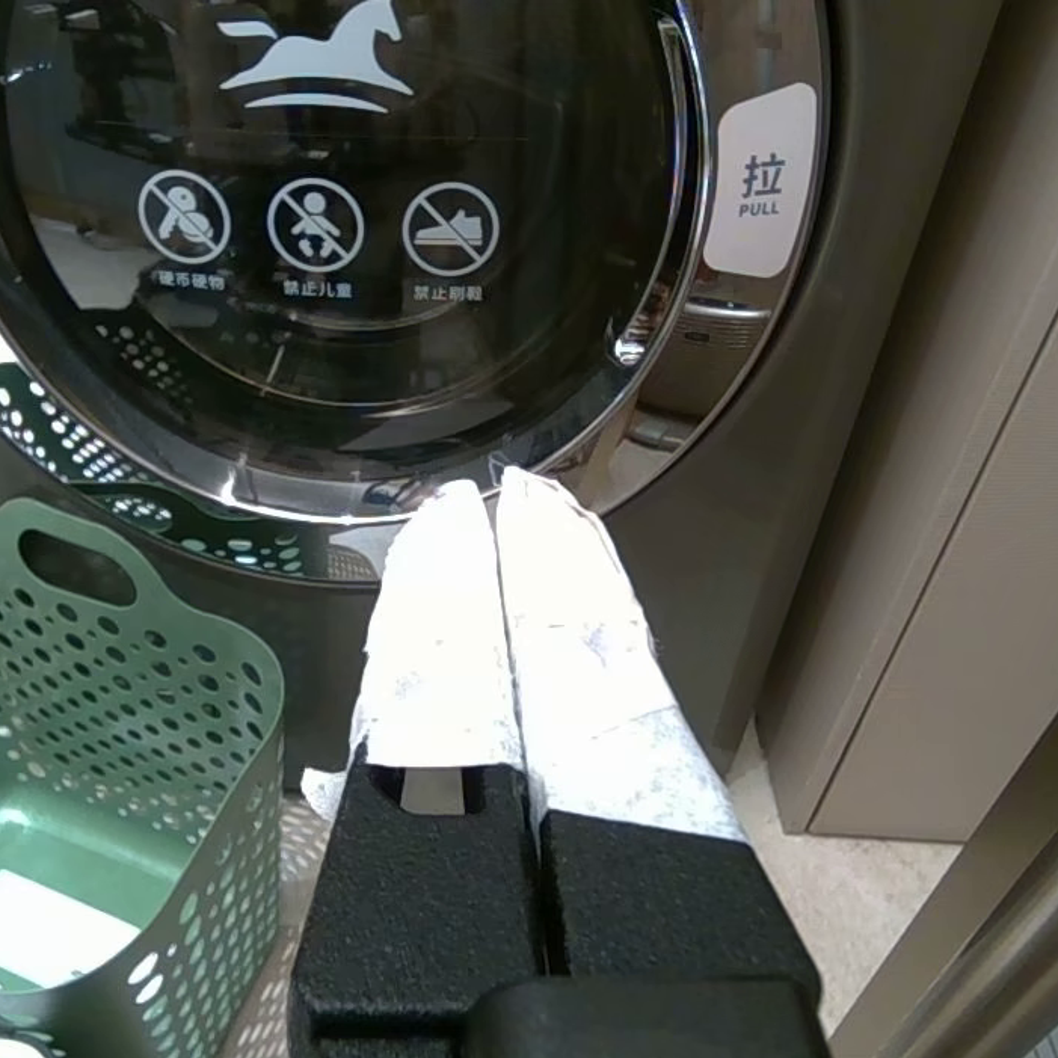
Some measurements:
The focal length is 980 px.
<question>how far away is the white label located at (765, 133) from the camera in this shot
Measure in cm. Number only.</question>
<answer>48.7</answer>
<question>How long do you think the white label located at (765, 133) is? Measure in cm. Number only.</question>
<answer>9.2</answer>
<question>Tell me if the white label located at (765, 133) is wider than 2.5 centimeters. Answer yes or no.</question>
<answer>Yes</answer>
